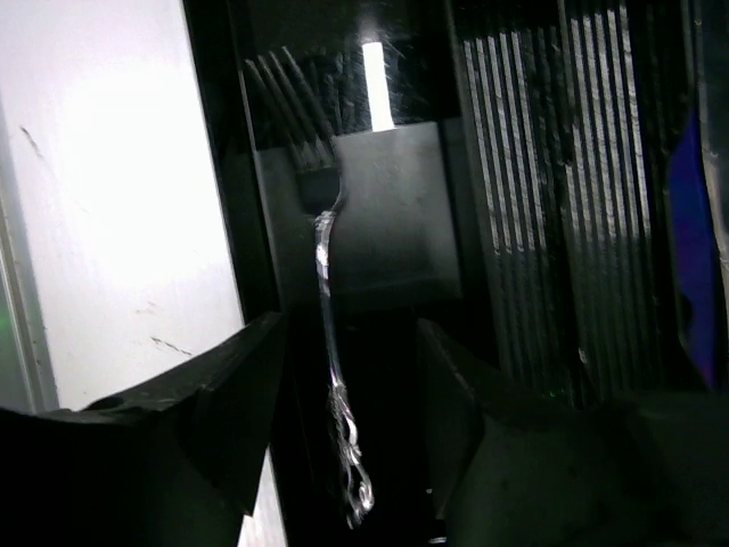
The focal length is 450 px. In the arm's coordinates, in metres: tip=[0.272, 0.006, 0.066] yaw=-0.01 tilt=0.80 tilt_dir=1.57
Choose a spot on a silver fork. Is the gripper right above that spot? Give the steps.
Silver fork: pixel (324, 245)
Spot straight below the gripper: (353, 303)
Offset right in the picture ≈ -0.013 m
Offset up in the picture ≈ 0.026 m
Picture right, in the arm's axes = (cos(yaw), sin(yaw)) = (cos(-0.01), sin(-0.01)) = (1.000, -0.010)
Picture up, in the arm's axes = (-sin(yaw), cos(yaw)) = (0.010, 1.000)
Move = offset right × picture right + offset up × picture up = -0.013 × (1.000, -0.010) + 0.026 × (0.010, 1.000) = (-0.013, 0.026) m
Goal = tip + move = (0.272, 0.006) + (-0.013, 0.026) = (0.259, 0.032) m
Length of the move = √((-0.013)² + 0.026²) = 0.029 m
Lined up (within 0.02 m)? 0.029 ≥ 0.02, so no
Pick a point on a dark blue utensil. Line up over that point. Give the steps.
Dark blue utensil: pixel (690, 241)
Spot straight below the gripper: (353, 303)
Offset right in the picture ≈ 0.147 m
Offset up in the picture ≈ 0.029 m
Picture right, in the arm's axes = (cos(yaw), sin(yaw)) = (cos(-0.01), sin(-0.01)) = (1.000, -0.010)
Picture up, in the arm's axes = (-sin(yaw), cos(yaw)) = (0.010, 1.000)
Move = offset right × picture right + offset up × picture up = 0.147 × (1.000, -0.010) + 0.029 × (0.010, 1.000) = (0.147, 0.028) m
Goal = tip + move = (0.272, 0.006) + (0.147, 0.028) = (0.419, 0.034) m
Length of the move = √(0.147² + 0.028²) = 0.150 m
Lined up before the move (within 0.02 m)? 0.150 ≥ 0.02, so no
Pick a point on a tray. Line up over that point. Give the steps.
Tray: pixel (524, 228)
Spot straight below the gripper: (353, 303)
Offset right in the picture ≈ 0.076 m
Offset up in the picture ≈ 0.034 m
Picture right, in the arm's axes = (cos(yaw), sin(yaw)) = (cos(-0.01), sin(-0.01)) = (1.000, -0.010)
Picture up, in the arm's axes = (-sin(yaw), cos(yaw)) = (0.010, 1.000)
Move = offset right × picture right + offset up × picture up = 0.076 × (1.000, -0.010) + 0.034 × (0.010, 1.000) = (0.076, 0.033) m
Goal = tip + move = (0.272, 0.006) + (0.076, 0.033) = (0.348, 0.039) m
Length of the move = √(0.076² + 0.033²) = 0.083 m
Lined up before the move (within 0.02 m)? 0.083 ≥ 0.02, so no
